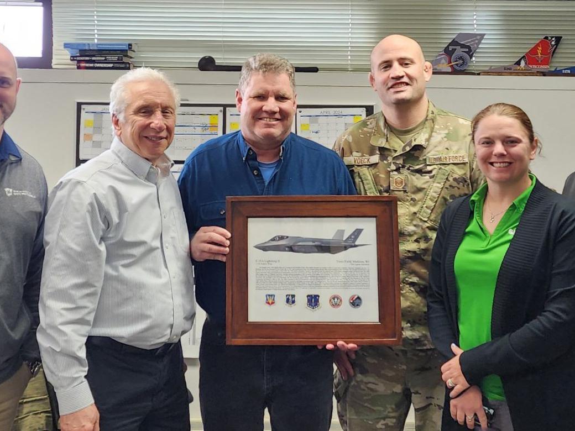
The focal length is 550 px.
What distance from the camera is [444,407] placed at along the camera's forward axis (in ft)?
5.89

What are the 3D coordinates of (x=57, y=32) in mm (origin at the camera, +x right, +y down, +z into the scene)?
(-1627, -1298, 3858)

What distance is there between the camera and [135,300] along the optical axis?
1.63 meters

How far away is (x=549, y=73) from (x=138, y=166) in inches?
127

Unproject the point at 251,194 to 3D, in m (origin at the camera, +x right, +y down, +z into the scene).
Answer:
(-0.13, -0.08, 1.96)

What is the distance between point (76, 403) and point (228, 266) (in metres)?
0.60

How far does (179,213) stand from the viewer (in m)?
1.85

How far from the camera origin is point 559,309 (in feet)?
5.08

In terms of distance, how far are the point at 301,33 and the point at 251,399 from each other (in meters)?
2.84

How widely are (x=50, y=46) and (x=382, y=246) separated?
3.13 meters

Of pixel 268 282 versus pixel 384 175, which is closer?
pixel 268 282

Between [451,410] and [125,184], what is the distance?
4.06 ft

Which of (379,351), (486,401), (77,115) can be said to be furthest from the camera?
(77,115)

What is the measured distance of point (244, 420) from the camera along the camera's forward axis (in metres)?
1.88

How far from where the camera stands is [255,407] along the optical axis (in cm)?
188

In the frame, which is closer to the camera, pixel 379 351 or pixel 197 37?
pixel 379 351

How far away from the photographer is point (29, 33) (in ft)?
12.7

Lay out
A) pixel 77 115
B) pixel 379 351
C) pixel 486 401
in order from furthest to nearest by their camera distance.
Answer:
pixel 77 115 > pixel 379 351 > pixel 486 401

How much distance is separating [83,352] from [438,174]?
141cm

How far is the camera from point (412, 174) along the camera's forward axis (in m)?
2.14

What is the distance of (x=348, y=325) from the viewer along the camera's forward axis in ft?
5.86

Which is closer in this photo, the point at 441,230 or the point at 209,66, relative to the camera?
the point at 441,230

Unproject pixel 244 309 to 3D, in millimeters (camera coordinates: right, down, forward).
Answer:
(-140, 307, 1780)
